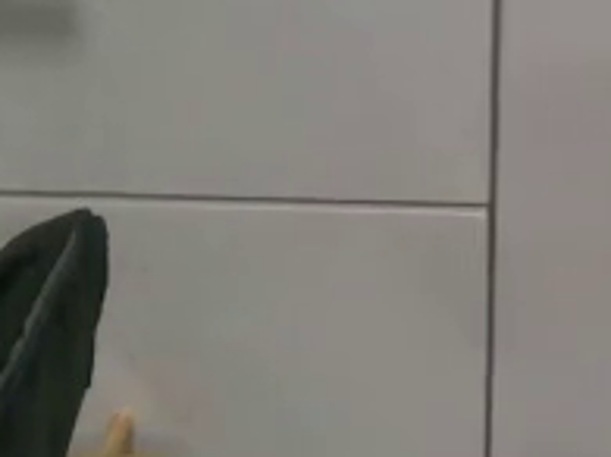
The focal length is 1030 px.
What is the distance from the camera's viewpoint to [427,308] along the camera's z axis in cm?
36.5

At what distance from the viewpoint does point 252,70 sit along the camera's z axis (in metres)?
0.32

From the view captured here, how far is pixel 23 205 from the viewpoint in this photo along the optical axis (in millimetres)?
364

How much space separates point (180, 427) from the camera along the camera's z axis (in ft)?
1.38

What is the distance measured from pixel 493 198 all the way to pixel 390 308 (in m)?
0.06

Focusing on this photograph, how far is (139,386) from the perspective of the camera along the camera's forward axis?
0.41m

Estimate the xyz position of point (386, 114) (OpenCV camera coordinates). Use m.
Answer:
(0.026, -0.035, 0.319)

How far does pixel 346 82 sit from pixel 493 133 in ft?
0.16

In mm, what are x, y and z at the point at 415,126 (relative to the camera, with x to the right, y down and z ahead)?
(35, -32, 320)

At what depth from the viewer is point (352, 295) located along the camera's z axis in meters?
0.37

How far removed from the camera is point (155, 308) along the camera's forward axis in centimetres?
38.4

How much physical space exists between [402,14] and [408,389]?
156 millimetres

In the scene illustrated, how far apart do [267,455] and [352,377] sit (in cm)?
6.0

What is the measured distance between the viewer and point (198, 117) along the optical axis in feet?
1.08

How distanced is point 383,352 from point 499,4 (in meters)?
0.14

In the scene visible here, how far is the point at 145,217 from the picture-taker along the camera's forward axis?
14.07 inches

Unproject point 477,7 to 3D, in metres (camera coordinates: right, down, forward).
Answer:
(0.050, -0.063, 0.292)

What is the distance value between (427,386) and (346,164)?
0.340 ft
